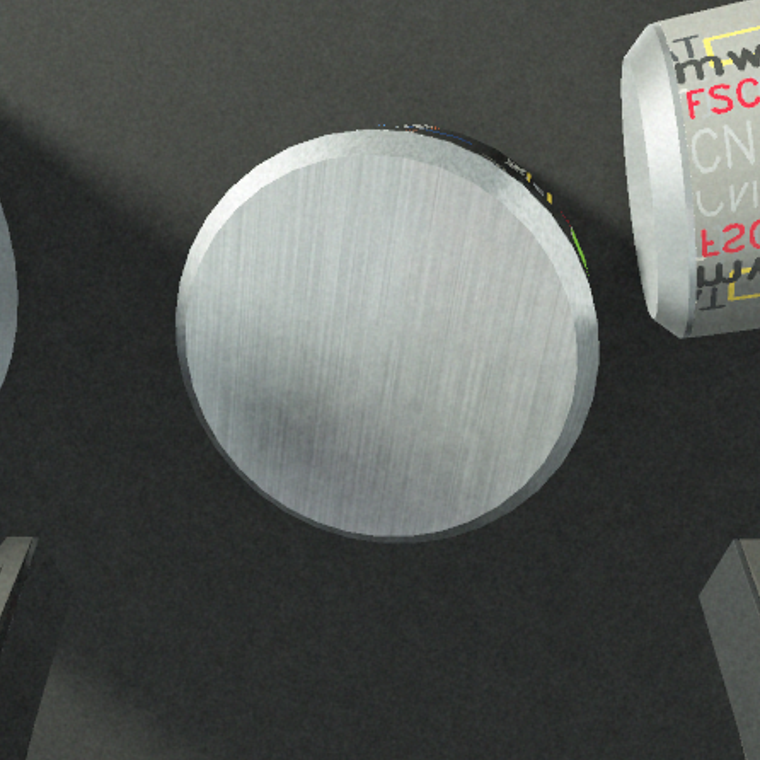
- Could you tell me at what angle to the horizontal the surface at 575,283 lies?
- ~46°
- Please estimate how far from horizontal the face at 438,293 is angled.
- ~0°
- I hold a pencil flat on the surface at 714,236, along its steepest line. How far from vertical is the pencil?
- ~80°
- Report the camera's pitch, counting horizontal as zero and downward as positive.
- ~67°
